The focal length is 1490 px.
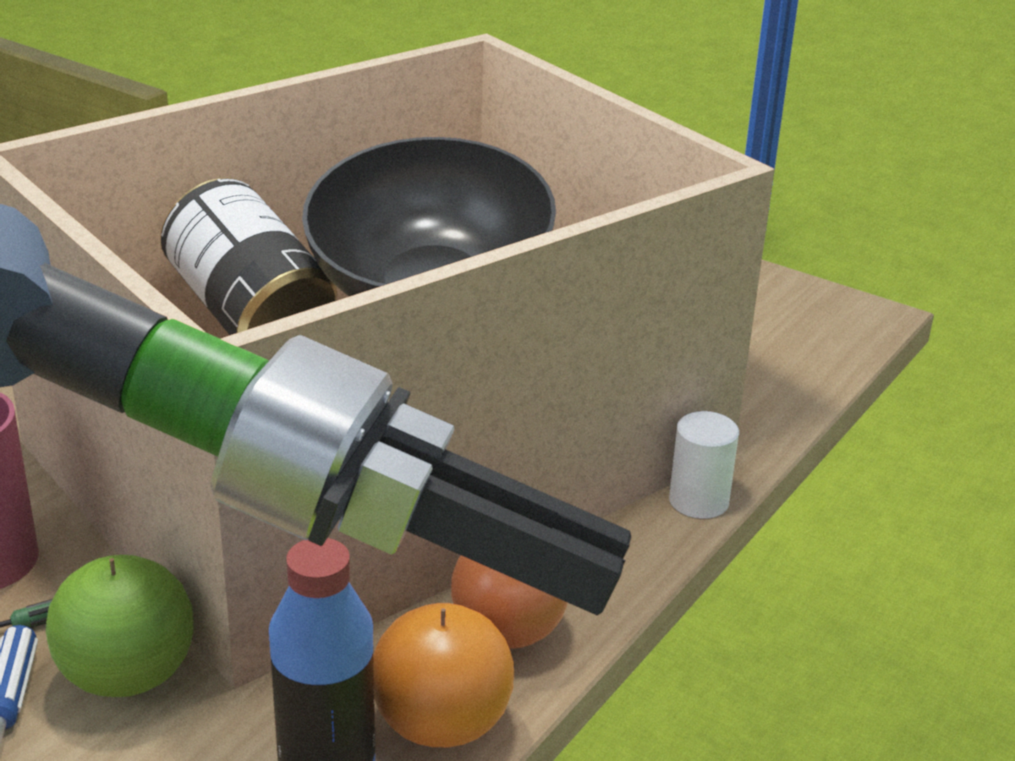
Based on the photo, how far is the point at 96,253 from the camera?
81.4cm

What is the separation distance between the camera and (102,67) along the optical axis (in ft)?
12.19

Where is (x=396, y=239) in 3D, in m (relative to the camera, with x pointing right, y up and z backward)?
(-0.076, 0.096, -1.015)

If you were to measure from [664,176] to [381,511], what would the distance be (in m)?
0.52

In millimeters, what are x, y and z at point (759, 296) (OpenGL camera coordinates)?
(213, 71, -1258)

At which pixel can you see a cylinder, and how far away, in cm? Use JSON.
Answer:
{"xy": [703, 464], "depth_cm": 96.9}

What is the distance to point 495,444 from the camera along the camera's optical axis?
89.0cm

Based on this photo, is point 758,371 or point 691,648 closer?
point 758,371

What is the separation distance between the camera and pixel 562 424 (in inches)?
36.27

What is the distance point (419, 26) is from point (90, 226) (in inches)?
125.42

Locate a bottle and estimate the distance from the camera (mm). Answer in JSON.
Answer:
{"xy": [322, 660], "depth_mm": 719}

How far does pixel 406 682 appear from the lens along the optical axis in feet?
2.54

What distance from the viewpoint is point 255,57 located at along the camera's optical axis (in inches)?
149.91

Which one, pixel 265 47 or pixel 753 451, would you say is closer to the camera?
pixel 753 451

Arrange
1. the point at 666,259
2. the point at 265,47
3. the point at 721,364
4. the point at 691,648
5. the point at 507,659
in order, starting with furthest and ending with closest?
the point at 265,47 → the point at 691,648 → the point at 721,364 → the point at 666,259 → the point at 507,659

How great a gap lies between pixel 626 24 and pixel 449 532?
3725 millimetres

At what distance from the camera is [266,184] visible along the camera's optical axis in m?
1.06

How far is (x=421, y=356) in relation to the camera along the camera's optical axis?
819 mm

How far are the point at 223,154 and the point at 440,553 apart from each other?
1.071 feet
